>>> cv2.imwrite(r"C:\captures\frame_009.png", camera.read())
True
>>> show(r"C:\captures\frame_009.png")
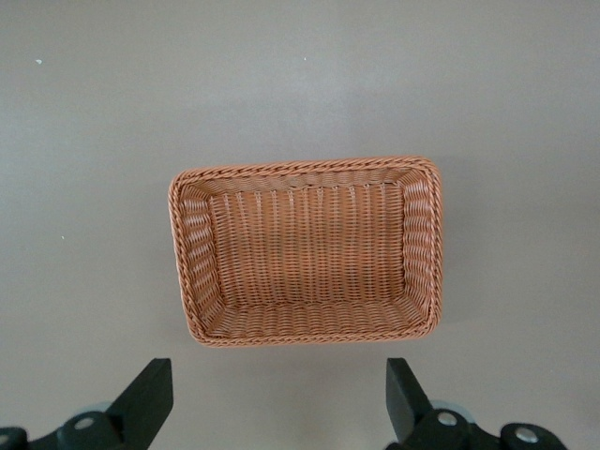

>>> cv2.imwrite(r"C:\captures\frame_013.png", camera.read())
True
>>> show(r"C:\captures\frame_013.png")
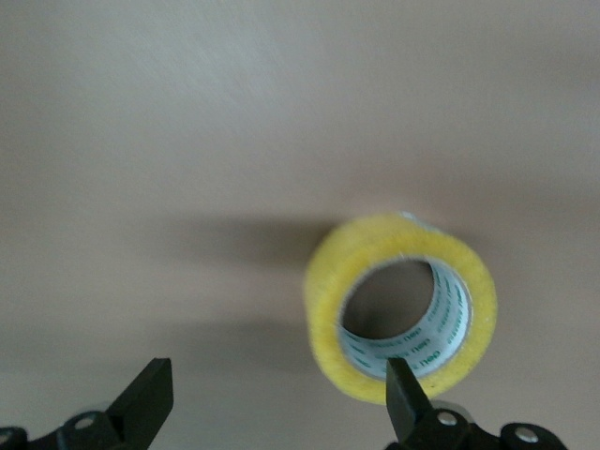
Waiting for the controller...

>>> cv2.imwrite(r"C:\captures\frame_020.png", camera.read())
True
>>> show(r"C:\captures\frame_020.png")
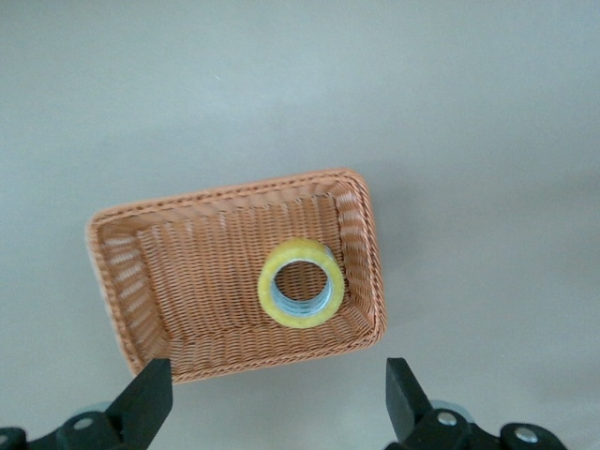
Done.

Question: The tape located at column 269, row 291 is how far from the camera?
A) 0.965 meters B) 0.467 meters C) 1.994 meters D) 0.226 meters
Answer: B) 0.467 meters

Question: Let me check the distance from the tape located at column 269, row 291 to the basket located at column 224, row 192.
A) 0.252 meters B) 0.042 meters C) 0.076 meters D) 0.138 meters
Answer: D) 0.138 meters

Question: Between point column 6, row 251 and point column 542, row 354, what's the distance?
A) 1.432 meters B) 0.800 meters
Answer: B) 0.800 meters

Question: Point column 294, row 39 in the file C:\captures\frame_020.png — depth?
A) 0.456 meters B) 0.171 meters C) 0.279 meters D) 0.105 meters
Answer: A) 0.456 meters

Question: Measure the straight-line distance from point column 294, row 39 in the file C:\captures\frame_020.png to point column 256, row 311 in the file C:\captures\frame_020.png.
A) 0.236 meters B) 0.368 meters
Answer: B) 0.368 meters

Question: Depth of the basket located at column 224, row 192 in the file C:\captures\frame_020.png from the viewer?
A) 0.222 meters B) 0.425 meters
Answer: B) 0.425 meters

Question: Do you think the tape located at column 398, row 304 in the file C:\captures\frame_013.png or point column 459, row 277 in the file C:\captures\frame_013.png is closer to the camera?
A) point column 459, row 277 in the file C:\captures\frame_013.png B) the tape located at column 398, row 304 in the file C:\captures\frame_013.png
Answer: A) point column 459, row 277 in the file C:\captures\frame_013.png

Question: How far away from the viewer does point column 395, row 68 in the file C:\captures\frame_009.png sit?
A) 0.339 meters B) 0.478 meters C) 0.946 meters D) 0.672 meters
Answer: B) 0.478 meters

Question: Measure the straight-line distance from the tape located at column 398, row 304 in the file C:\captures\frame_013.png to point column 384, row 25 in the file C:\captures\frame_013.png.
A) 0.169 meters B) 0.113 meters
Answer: A) 0.169 meters

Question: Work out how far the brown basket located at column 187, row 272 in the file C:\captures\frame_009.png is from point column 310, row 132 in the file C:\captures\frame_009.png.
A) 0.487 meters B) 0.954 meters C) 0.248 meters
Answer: C) 0.248 meters

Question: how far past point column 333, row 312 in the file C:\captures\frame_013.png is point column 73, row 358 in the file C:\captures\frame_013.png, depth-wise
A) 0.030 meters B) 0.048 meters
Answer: B) 0.048 meters

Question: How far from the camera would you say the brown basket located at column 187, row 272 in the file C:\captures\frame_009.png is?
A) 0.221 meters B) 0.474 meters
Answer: B) 0.474 meters

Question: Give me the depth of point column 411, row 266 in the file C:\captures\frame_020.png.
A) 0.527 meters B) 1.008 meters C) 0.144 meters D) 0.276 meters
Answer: A) 0.527 meters

